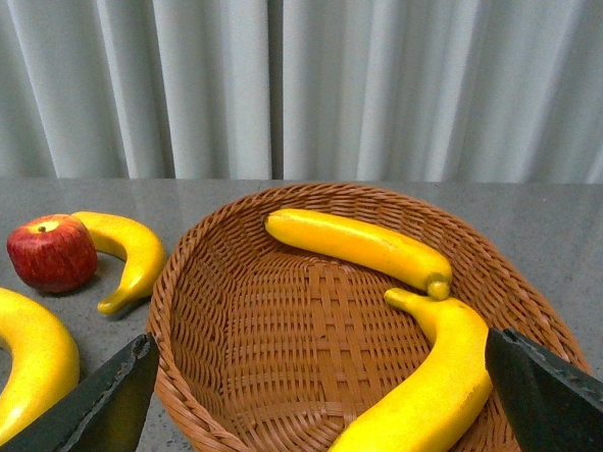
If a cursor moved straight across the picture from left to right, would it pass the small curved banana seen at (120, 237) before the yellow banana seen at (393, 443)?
yes
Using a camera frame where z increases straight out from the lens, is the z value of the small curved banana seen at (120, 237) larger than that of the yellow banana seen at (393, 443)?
yes
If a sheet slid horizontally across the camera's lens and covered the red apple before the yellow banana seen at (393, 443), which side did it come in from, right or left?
left
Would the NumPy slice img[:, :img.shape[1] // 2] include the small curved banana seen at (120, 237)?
yes
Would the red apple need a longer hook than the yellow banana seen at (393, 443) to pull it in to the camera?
yes
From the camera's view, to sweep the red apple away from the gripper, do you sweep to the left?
yes
